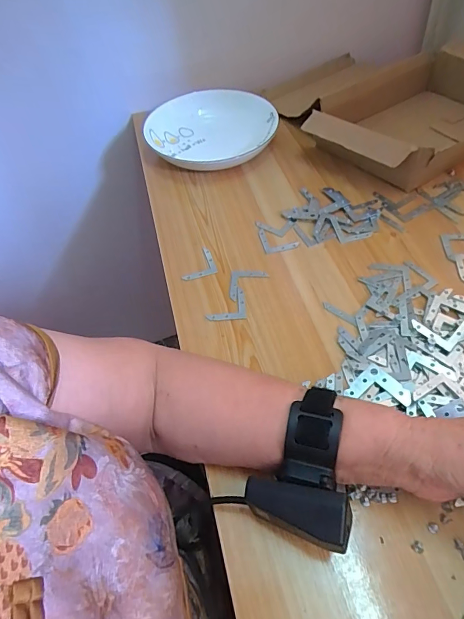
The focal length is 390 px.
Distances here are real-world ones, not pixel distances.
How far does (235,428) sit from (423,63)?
0.72 m

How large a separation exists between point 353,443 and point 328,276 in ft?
0.73

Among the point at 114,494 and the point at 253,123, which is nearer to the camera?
the point at 114,494

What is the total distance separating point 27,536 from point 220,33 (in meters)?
0.69

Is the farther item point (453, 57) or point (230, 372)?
point (453, 57)

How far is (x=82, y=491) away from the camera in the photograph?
0.19 m

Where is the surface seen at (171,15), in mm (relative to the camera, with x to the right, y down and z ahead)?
(-82, -398, 531)

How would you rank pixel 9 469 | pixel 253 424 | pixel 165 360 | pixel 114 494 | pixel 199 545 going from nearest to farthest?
pixel 9 469 → pixel 114 494 → pixel 253 424 → pixel 165 360 → pixel 199 545

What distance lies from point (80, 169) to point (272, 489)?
1066 mm

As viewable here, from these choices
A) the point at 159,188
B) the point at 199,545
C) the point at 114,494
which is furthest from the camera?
the point at 159,188

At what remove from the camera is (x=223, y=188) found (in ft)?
1.78

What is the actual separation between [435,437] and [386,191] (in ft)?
1.24

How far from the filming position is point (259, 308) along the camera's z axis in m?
0.42

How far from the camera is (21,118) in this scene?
86.5 cm

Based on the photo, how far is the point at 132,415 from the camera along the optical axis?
0.28 metres

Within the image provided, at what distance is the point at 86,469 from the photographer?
192 mm

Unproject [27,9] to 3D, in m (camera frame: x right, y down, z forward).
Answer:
(-0.295, -0.433, 0.566)

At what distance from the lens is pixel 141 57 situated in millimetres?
684

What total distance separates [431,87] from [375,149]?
1.065 ft

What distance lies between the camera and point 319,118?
1.803 feet

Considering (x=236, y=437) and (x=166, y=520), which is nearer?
(x=166, y=520)

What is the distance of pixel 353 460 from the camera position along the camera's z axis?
26.0 centimetres

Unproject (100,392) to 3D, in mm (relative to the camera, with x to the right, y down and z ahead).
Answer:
(-88, 55, 263)
